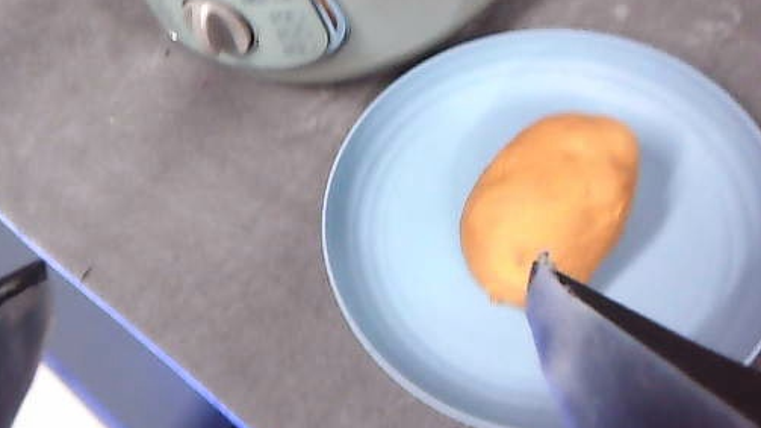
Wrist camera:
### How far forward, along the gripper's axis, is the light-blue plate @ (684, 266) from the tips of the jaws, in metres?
0.143 metres.

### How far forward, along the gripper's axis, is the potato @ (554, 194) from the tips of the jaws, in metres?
0.134 metres.

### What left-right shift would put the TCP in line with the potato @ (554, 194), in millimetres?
106 millimetres right.

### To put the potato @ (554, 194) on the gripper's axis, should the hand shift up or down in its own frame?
Down.

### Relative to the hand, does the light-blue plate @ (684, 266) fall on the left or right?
Right.

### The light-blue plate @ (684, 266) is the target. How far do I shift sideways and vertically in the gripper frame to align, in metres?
0.171 metres right; 0.084 metres down.

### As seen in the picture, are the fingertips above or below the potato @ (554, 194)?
Below.

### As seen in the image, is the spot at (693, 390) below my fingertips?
Yes.

